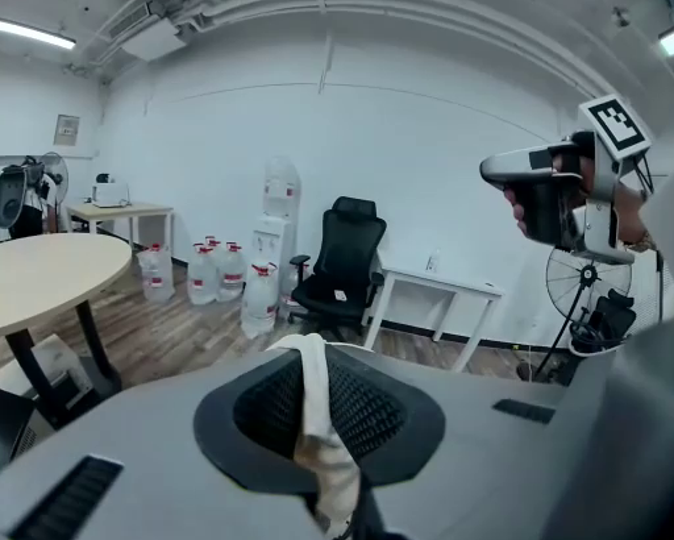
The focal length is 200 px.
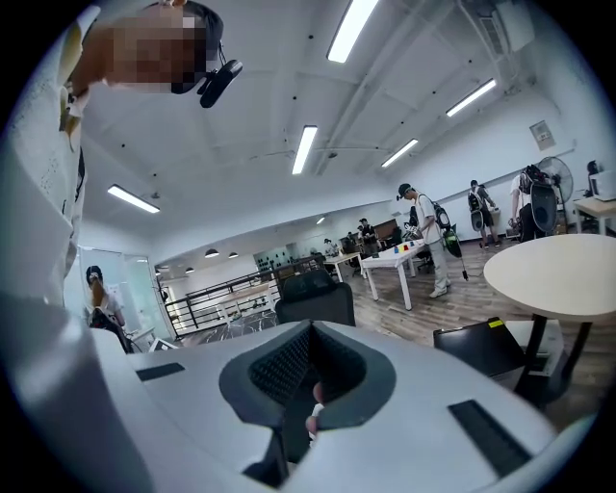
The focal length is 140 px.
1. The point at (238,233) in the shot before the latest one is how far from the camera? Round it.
2.0 metres
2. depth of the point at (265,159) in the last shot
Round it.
3.5 metres
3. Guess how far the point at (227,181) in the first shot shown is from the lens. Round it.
1.9 metres
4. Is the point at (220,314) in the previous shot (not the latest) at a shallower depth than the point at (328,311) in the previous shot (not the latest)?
nope
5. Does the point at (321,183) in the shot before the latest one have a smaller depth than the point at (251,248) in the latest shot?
yep
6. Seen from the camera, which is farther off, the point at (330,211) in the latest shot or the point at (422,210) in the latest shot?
the point at (330,211) in the latest shot
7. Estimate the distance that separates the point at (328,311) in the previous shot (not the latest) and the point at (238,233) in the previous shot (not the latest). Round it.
1.5 metres
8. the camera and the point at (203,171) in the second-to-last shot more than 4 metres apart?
nope
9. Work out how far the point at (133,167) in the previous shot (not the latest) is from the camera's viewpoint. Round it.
2.0 metres
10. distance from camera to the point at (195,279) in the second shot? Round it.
6.3 metres
